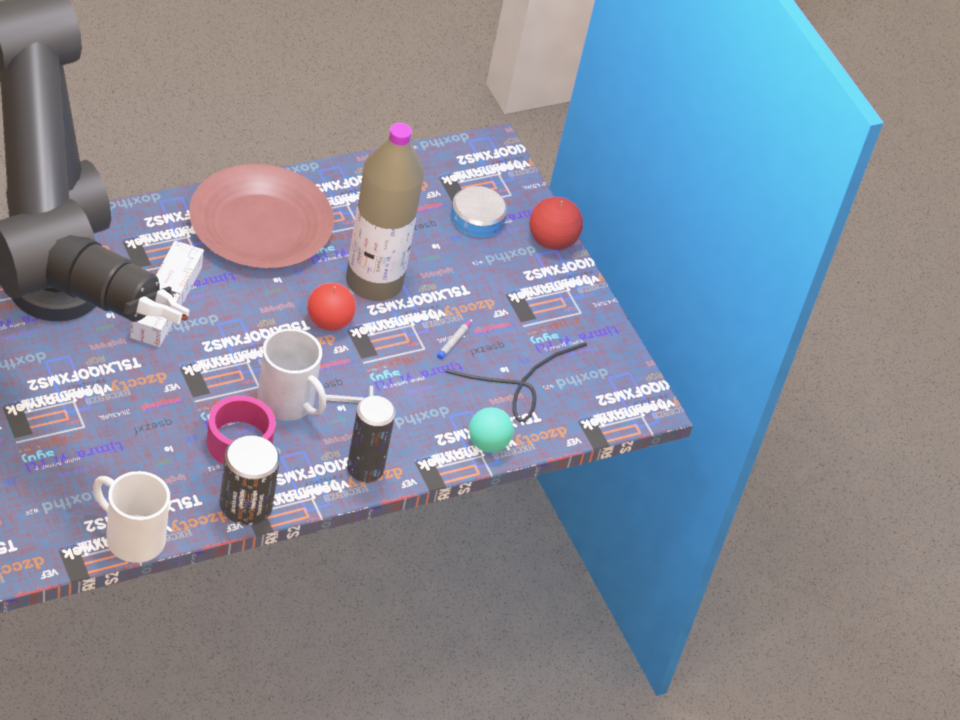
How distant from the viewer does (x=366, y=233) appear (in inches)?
137.82

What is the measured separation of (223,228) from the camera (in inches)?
143.34

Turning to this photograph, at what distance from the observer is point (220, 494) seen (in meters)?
3.28

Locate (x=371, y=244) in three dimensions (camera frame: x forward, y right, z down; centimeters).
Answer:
(351.0, -15.9, -16.9)

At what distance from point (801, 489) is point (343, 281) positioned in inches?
49.13

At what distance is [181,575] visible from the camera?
414.8 centimetres

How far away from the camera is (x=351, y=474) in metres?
3.36

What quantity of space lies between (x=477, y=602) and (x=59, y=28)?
4.648ft

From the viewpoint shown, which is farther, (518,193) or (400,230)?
(518,193)

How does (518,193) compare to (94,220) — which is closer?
(94,220)

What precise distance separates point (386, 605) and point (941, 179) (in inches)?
66.95

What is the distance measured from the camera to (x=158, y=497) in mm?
3218

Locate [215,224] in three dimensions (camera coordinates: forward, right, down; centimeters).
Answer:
(364.0, -40.1, -20.6)

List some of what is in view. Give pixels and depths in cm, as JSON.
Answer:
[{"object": "hex key", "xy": [349, 399], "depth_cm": 345.0}, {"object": "can", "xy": [478, 211], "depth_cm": 370.5}]

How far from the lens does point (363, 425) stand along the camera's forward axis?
3.27m

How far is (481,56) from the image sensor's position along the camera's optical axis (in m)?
5.16

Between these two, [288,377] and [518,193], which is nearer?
[288,377]

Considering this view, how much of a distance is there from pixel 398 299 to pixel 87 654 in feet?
2.92
